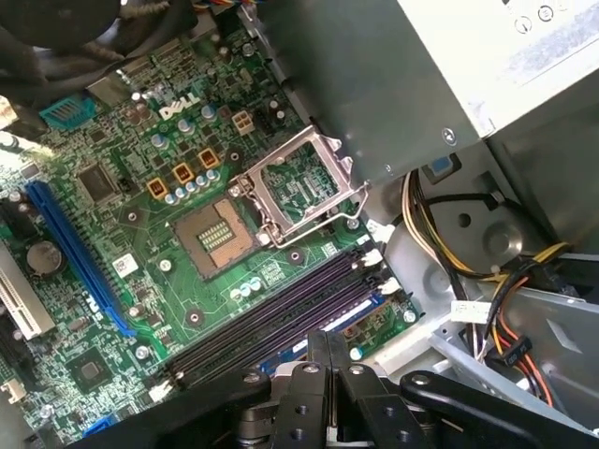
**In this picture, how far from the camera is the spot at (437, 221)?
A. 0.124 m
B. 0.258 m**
B

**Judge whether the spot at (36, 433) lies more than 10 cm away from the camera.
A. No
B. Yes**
B

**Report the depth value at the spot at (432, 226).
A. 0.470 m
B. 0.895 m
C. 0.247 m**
C

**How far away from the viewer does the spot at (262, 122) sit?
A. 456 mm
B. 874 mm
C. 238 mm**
C

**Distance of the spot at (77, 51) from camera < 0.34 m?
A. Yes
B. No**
A

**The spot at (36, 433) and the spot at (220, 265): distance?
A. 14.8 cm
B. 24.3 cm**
A

